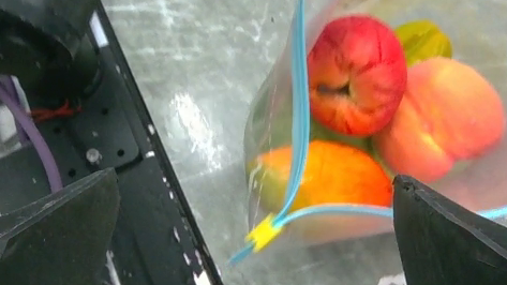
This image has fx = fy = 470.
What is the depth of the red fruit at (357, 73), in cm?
27.2
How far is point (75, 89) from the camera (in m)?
0.374
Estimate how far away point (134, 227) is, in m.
0.361
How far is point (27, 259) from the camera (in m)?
0.095
